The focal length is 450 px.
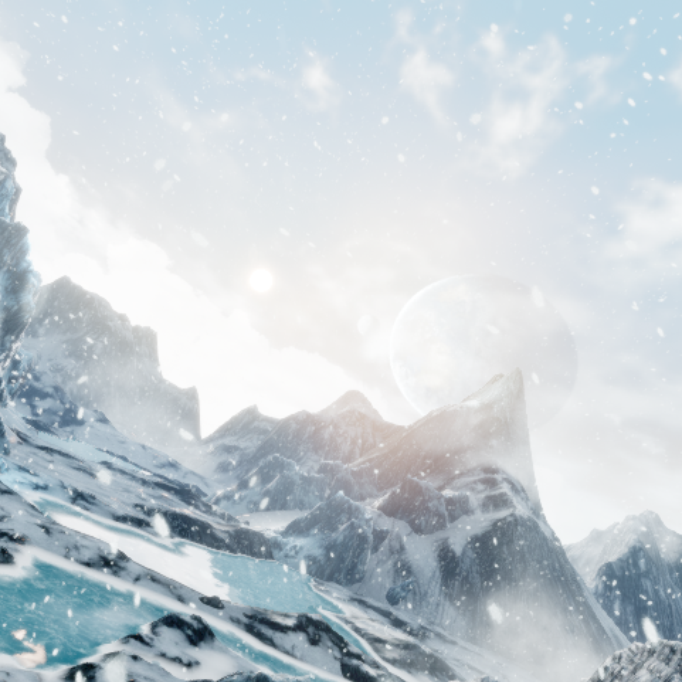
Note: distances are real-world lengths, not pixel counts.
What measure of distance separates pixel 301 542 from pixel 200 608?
22733mm

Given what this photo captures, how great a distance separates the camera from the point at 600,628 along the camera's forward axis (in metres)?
39.0

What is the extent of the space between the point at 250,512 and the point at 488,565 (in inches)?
864

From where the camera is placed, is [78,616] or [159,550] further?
[159,550]

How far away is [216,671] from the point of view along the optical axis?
10474 millimetres

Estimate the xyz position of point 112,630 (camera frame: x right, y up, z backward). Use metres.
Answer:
(-5.24, -6.55, -10.73)

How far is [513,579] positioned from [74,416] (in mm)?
58623

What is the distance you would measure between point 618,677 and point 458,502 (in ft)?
97.8

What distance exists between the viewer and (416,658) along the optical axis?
64.2 ft

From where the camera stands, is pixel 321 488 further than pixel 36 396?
No

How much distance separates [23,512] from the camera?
13.9 meters

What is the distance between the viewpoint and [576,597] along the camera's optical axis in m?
39.5

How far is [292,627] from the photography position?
14909 mm

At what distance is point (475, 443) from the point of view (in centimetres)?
6100

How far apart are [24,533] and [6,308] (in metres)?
30.7

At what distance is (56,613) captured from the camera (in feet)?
33.3

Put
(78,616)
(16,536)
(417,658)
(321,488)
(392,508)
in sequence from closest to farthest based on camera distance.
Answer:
(78,616), (16,536), (417,658), (392,508), (321,488)

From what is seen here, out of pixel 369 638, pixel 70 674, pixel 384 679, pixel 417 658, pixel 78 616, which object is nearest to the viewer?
pixel 70 674

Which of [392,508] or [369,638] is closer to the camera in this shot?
[369,638]

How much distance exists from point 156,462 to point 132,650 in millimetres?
62411

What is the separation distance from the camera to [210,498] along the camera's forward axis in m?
46.5

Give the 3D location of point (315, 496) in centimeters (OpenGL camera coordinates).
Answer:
(-294, -1701, -5196)

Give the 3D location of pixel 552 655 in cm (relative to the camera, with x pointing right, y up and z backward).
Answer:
(1418, -2106, -3365)
